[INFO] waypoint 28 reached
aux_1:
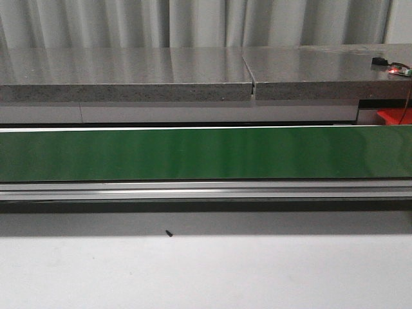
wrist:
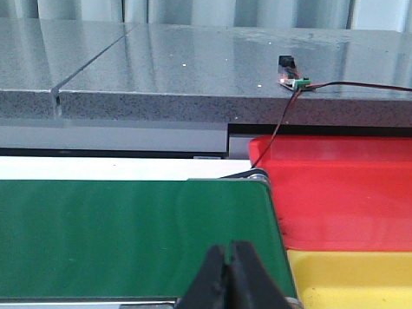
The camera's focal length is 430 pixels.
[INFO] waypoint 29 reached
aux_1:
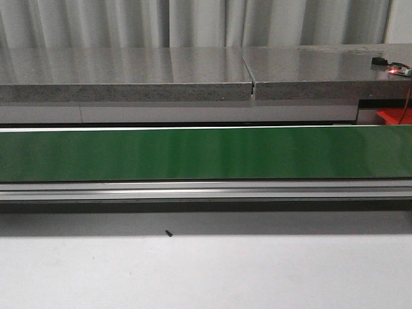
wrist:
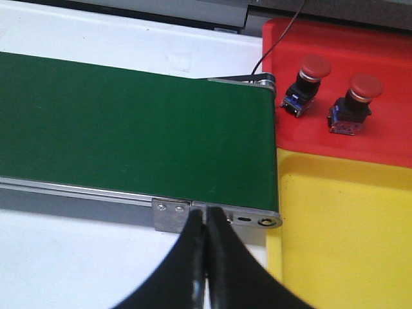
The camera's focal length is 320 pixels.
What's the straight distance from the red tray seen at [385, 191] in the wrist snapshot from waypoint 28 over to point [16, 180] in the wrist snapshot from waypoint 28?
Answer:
41.3 cm
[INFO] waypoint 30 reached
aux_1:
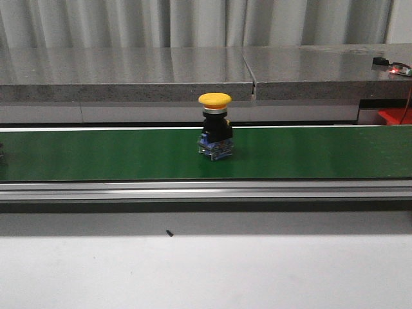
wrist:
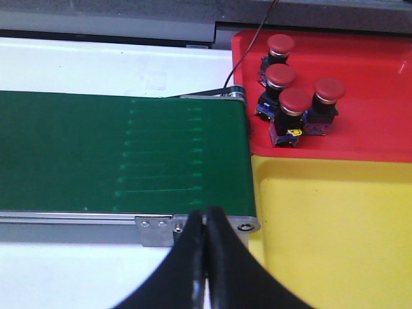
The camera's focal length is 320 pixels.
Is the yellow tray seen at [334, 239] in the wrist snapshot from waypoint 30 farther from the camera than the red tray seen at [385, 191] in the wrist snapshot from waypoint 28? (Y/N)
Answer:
N
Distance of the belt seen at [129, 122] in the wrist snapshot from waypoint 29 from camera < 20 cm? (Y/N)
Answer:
N
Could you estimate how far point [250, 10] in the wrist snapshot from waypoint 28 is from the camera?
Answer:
119.5 cm
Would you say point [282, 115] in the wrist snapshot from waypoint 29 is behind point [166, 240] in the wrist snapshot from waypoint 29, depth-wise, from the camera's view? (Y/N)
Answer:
Y
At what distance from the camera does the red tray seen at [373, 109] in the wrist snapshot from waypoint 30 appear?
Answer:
48.0 cm
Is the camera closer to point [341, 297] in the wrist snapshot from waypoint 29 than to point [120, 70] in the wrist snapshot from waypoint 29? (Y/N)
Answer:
Y
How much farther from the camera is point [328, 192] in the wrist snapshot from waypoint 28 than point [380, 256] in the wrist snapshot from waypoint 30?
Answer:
17.7 cm
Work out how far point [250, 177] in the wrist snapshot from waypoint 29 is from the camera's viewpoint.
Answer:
28.9 cm
